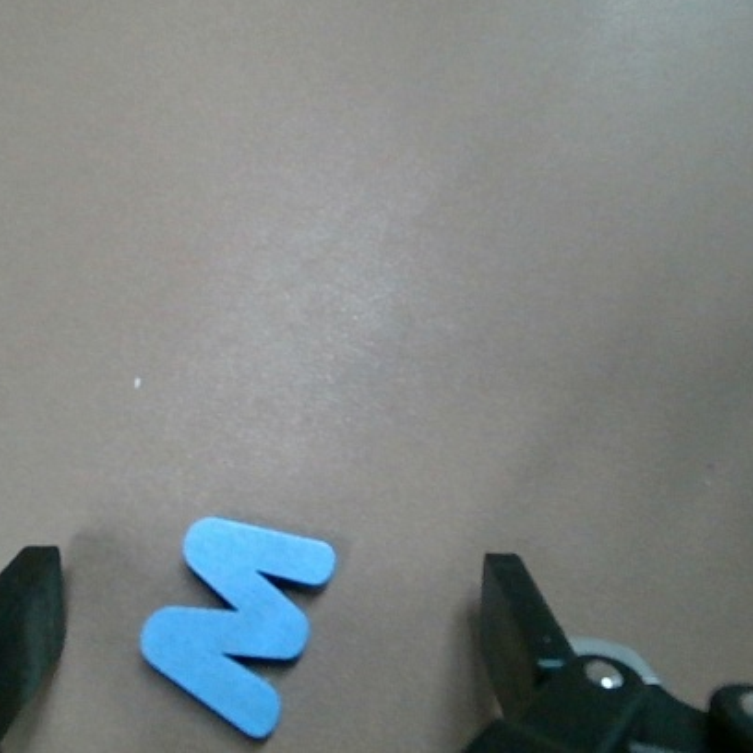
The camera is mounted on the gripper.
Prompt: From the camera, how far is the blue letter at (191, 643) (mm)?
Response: 142 mm

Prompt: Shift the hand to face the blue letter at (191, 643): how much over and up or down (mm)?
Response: Left 15 mm; down 1 mm

